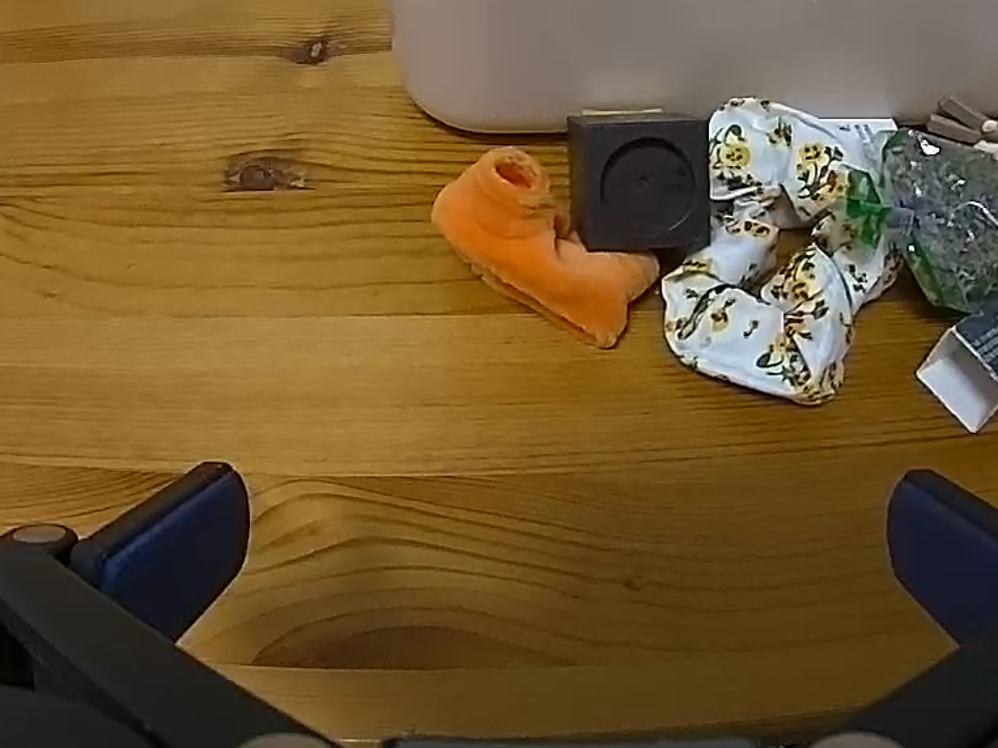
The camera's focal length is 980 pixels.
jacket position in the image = can't see any jacket
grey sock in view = nope
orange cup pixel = not in this picture
